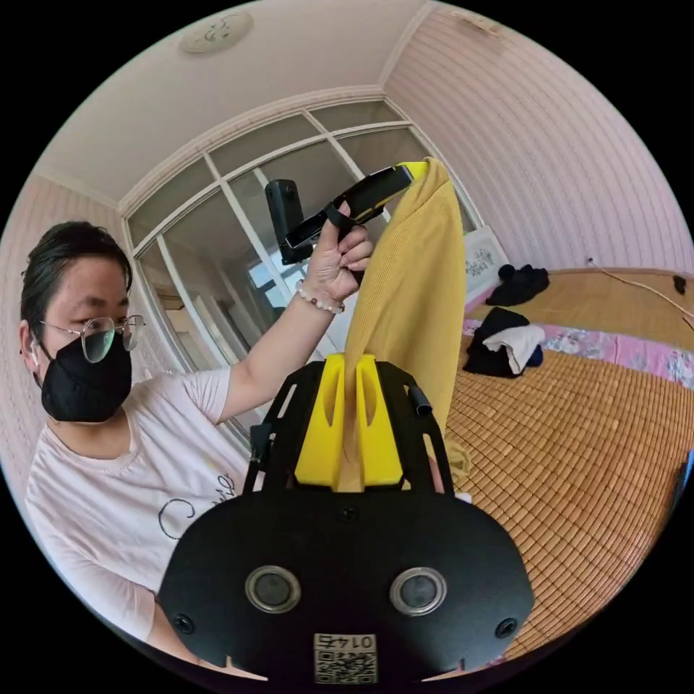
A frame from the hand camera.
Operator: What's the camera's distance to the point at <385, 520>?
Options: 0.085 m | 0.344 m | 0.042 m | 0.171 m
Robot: 0.042 m
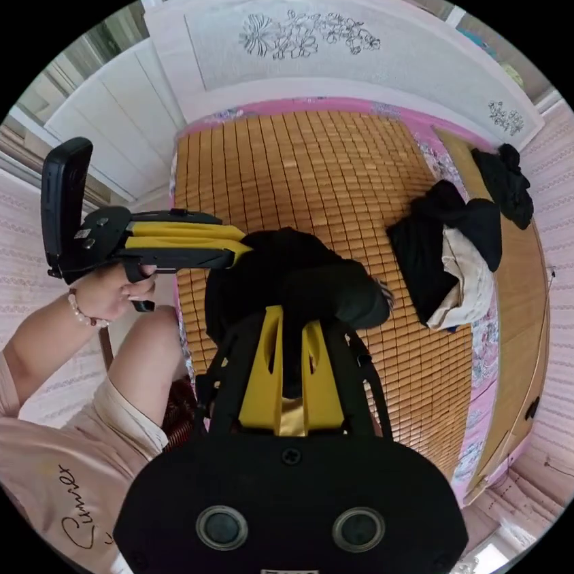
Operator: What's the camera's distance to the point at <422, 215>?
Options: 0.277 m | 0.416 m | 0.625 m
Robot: 0.416 m
